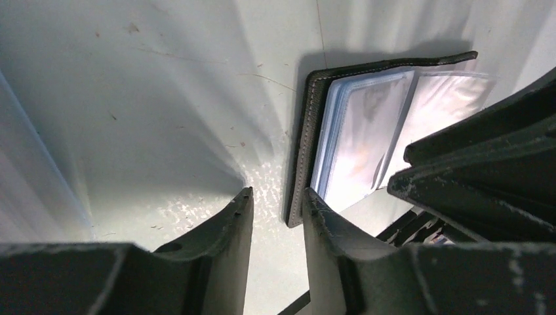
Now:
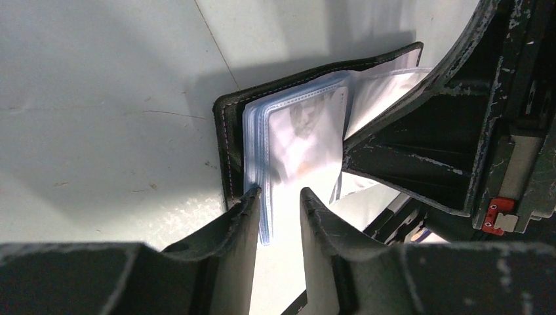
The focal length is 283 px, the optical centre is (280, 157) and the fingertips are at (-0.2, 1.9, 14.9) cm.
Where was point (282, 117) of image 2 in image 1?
[359, 97]
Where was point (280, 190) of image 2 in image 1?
[339, 169]
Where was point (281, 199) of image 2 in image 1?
[337, 177]
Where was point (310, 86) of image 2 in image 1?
[382, 74]
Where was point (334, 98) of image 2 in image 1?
[397, 87]
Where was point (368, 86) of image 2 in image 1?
[428, 82]
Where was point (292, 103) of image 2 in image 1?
[368, 85]
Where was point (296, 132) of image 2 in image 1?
[365, 114]
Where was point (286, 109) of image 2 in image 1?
[363, 90]
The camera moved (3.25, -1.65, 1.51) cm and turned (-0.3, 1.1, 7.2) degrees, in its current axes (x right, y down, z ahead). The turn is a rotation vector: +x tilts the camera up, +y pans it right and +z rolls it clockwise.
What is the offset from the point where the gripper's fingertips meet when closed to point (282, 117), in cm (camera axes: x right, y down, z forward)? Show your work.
Match in image 1: (359, 97)
Lens distortion: small
With the camera's turn undone = (359, 97) rotated by (0.3, -1.1, -7.2) degrees = (345, 87)
Disparity in x = 345 - 282 = 63 px
Pixels from centre = 345 - 280 = 65 px
Depth = (focal length * move right - pixels from centre * move ahead) / disparity = (283 * 3.25 - 65 * 1.51) / 63 = (919.75 - 98.15) / 63 = 821.6 / 63 = 13.0 cm
Right of the camera = (x - centre x) * depth / focal length = (282 - 280) * 13.0 / 283 = 0.1 cm
Down from the camera = (y - centre y) * depth / focal length = (117 - 157) * 13.0 / 283 = -1.8 cm
Offset = (right, down, depth) - fingertips = (0.1, -1.8, 13.0) - (-0.2, 1.9, 14.9) = (0.3, -3.7, -1.9) cm
Would closing now pinch that exact spot? no
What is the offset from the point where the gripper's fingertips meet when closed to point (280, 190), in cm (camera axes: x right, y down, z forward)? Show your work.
Match in image 1: (339, 169)
Lens distortion: small
With the camera's turn undone = (339, 169) rotated by (0.3, -1.1, -7.2) degrees = (334, 160)
Disparity in x = 334 - 280 = 54 px
Pixels from centre = 334 - 280 = 54 px
Depth = (focal length * move right - pixels from centre * move ahead) / disparity = (283 * 3.25 - 54 * 1.51) / 54 = (919.75 - 81.54) / 54 = 838.21 / 54 = 15.5 cm
Right of the camera = (x - centre x) * depth / focal length = (280 - 280) * 15.5 / 283 = 0.0 cm
Down from the camera = (y - centre y) * depth / focal length = (190 - 157) * 15.5 / 283 = 1.8 cm
Offset = (right, down, depth) - fingertips = (0.0, 1.8, 15.5) - (-0.2, 1.9, 14.9) = (0.2, -0.1, 0.6) cm
Would closing now pinch that exact spot? yes
